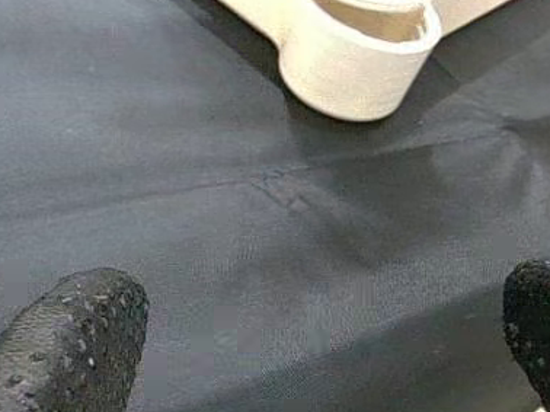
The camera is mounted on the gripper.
In this photo, of the spot at (140,318) and the spot at (304,168), the more distant one is the spot at (304,168).
In this photo, of the spot at (226,258) and the spot at (511,291), the more distant one is the spot at (226,258).
In this photo, of the spot at (342,328) and the spot at (38,302), the more distant one is the spot at (342,328).
From the lens, the spot at (179,300) is about 0.155 m away.
Going straight from the spot at (511,291) to the spot at (38,302) covers 0.075 m.
Measured point to point, the spot at (342,328) and the spot at (226,258) are 0.038 m apart.
